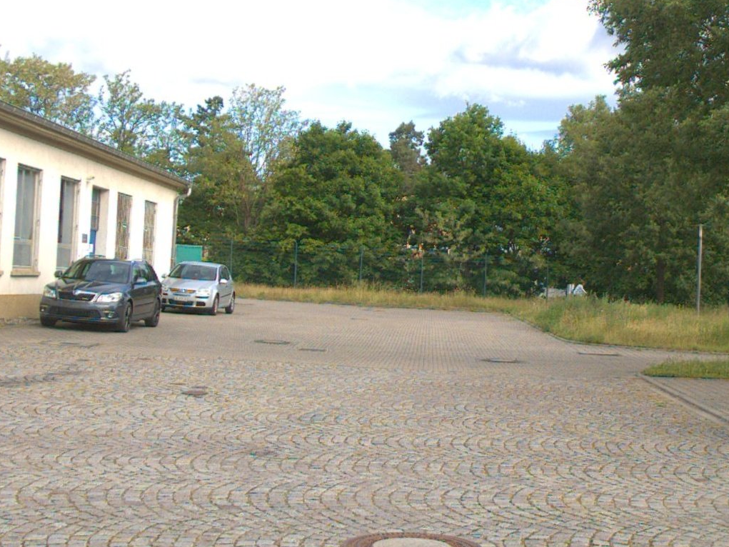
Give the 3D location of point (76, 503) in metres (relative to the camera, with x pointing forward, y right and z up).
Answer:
(7.26, -1.78, -1.36)

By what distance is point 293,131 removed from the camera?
68.6m

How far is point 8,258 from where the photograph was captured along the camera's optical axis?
82.4 feet

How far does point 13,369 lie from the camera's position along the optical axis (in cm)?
1524

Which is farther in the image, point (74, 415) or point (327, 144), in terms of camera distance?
point (327, 144)

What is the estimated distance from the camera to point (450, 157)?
68.3 m

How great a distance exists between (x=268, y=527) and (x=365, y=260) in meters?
61.2

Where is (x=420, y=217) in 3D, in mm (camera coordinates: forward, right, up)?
(69069, 3381, 3215)

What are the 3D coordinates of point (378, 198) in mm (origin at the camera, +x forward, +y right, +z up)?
(67640, 823, 4197)

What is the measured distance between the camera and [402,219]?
7022cm

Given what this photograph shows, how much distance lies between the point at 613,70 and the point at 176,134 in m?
53.0

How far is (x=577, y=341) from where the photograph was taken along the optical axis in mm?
27417

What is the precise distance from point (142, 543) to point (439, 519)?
6.06 feet

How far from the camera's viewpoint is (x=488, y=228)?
66.6 metres

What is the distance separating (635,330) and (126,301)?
11803 mm

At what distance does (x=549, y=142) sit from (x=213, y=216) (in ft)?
76.6

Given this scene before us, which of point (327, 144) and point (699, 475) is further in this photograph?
point (327, 144)

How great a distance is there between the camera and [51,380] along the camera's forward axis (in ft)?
46.1

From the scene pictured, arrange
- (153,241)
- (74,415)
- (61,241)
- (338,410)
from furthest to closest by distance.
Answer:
(153,241)
(61,241)
(338,410)
(74,415)

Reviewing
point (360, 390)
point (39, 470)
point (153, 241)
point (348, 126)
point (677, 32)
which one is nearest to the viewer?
point (39, 470)

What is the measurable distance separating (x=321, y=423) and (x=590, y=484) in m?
3.52

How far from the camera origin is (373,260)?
6779cm
